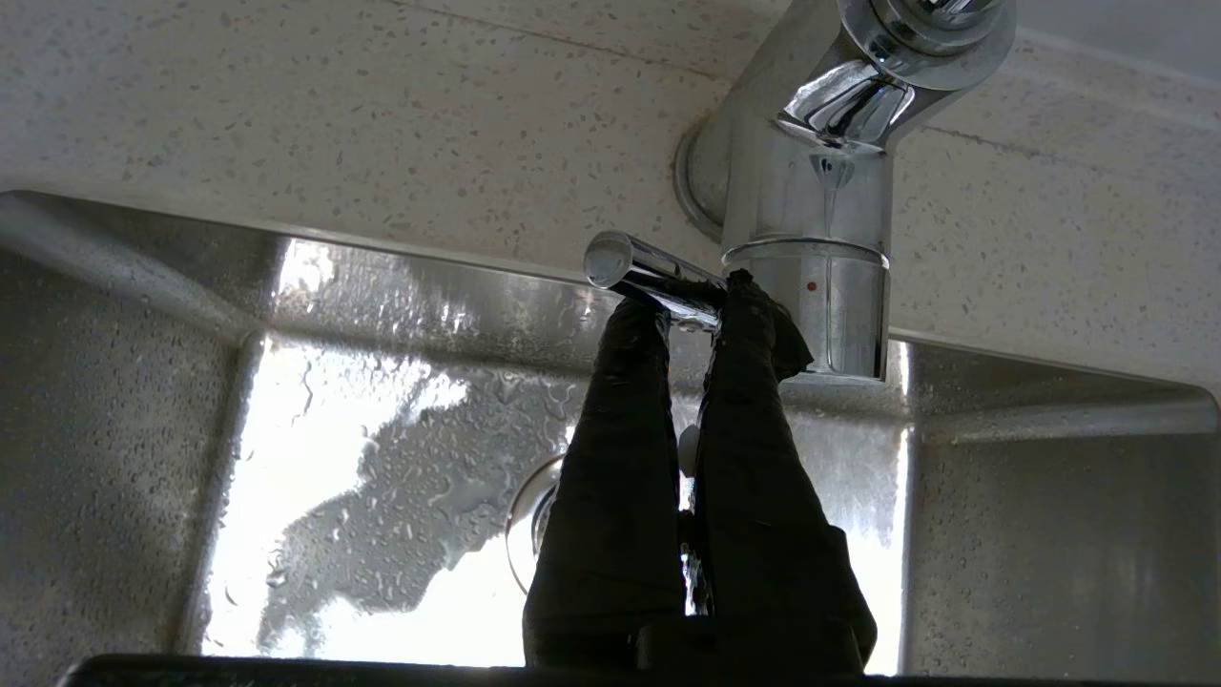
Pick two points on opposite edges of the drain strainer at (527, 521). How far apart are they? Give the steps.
Actual size ≈ 7.3 cm
Endpoints: (513, 574), (543, 463)
Apparent size = √((543 − 513)² + (574 − 463)²) = 115 px
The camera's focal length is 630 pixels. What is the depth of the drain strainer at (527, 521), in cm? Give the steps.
Depth = focal length × actual size ÷ apparent size = 630 × 7.3 ÷ 115 = 40.0 cm
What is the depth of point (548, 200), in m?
0.222
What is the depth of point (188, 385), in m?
0.339
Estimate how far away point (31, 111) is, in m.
0.198
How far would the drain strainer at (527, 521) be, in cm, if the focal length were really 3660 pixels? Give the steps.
Depth = focal length × actual size ÷ apparent size = 3660 × 7.3 ÷ 115 = 232.3 cm
